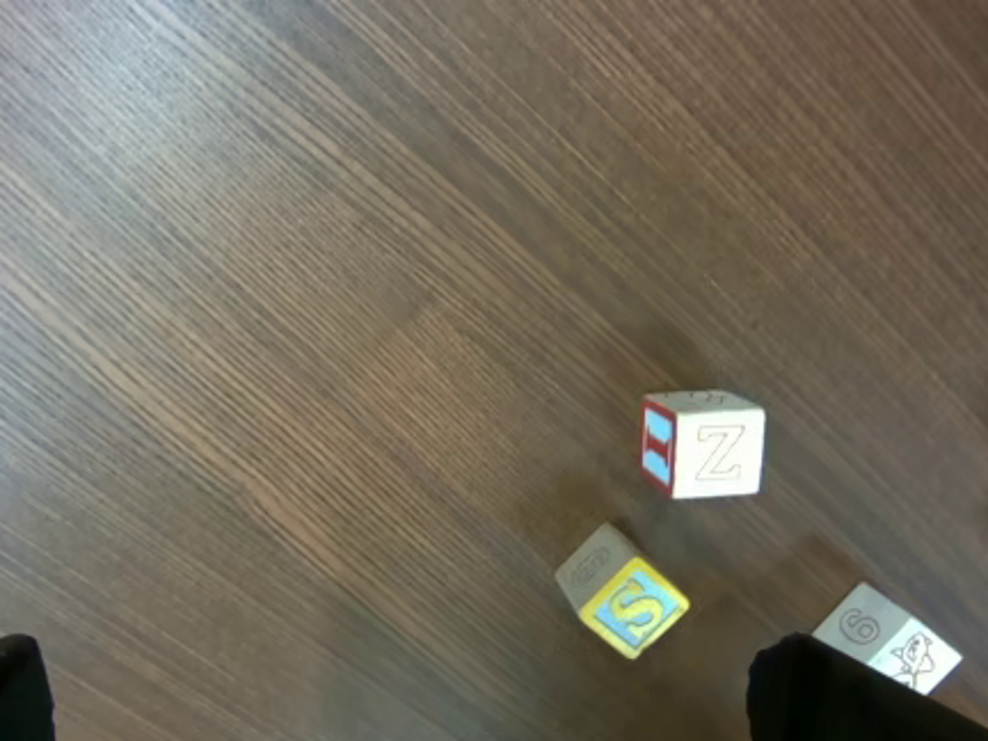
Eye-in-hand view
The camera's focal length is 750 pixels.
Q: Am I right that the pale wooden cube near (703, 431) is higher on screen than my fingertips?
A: yes
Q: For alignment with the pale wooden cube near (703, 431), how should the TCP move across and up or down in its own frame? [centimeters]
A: right: 9.4 centimeters, down: 4.0 centimeters
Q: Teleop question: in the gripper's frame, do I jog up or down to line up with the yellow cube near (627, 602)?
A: down
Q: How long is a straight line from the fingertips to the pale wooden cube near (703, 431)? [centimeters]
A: 17.7 centimeters
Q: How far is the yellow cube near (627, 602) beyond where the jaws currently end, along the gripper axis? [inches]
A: 5.1 inches
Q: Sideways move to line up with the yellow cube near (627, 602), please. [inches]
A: right: 2.9 inches
